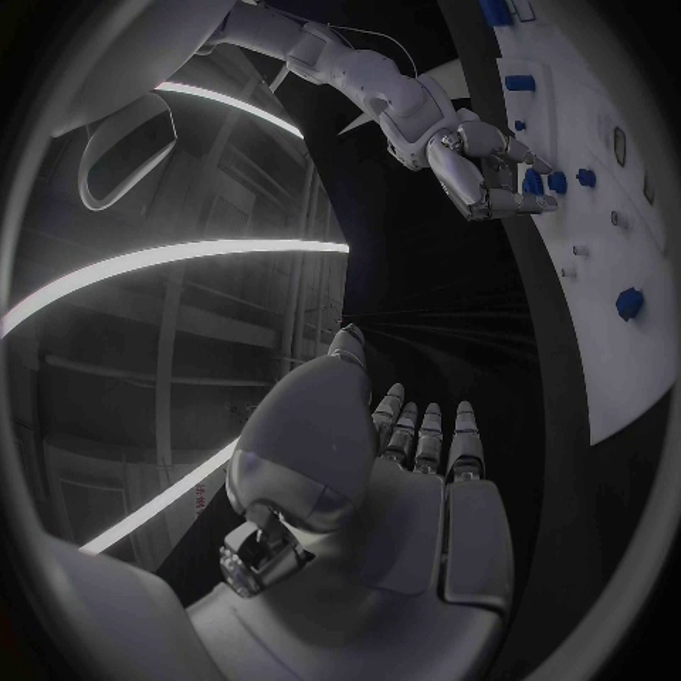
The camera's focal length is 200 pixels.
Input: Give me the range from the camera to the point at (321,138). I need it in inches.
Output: 45.0 inches
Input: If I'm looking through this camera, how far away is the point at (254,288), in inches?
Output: 89.9 inches
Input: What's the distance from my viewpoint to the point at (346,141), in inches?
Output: 43.0 inches
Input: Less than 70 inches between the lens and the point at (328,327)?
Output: no
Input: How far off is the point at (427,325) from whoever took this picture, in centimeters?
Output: 103.6 centimeters
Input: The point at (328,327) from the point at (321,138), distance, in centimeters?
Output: 225.4 centimeters
